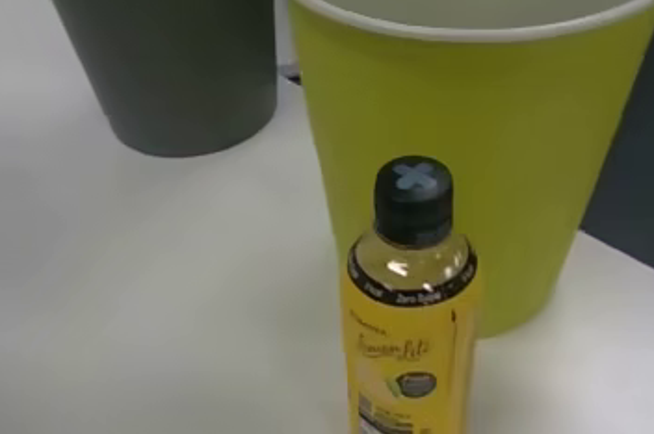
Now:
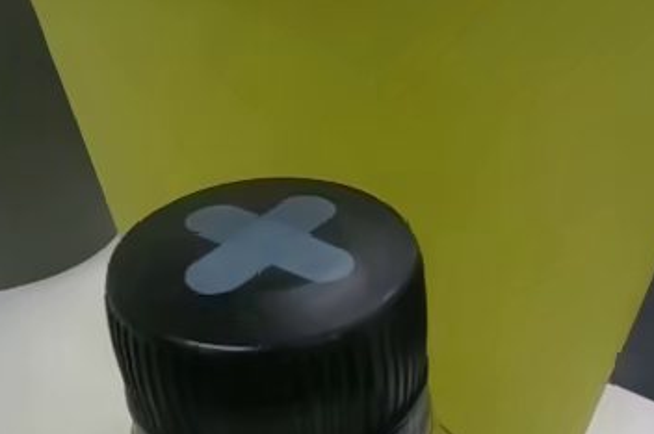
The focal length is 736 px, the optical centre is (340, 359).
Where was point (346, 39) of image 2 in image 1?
[441, 83]
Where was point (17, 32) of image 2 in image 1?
out of view
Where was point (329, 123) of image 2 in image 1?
[432, 111]
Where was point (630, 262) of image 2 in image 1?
[572, 170]
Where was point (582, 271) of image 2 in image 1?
[544, 174]
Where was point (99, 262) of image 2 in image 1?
[261, 138]
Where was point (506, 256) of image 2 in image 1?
[506, 167]
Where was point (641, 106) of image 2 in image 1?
[567, 106]
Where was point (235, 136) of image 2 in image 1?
[391, 112]
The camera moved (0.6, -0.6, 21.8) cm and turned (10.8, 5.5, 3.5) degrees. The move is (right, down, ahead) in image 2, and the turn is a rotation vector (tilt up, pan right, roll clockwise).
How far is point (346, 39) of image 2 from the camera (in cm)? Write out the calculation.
Same point in image 1: (441, 83)
Lens distortion: small
Corrected for the turn = (441, 83) rotated by (-10.8, -5.5, -3.5) degrees = (354, 231)
Shift in y = 231 − 39 = 192 px
Pixels from centre = 231 − 359 = -128 px
Depth = (focal length × move down − pixels from centre × move ahead) / shift = (736 × (-0.6) − (-128) × 21.8) / 192 = (-441.6 − (-2790.4)) / 192 = 2348.8 / 192 = 12.2 cm
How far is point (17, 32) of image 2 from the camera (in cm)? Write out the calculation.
Same point in image 1: out of view, so can't triangulate
Estimated depth ≈ 34.4 cm
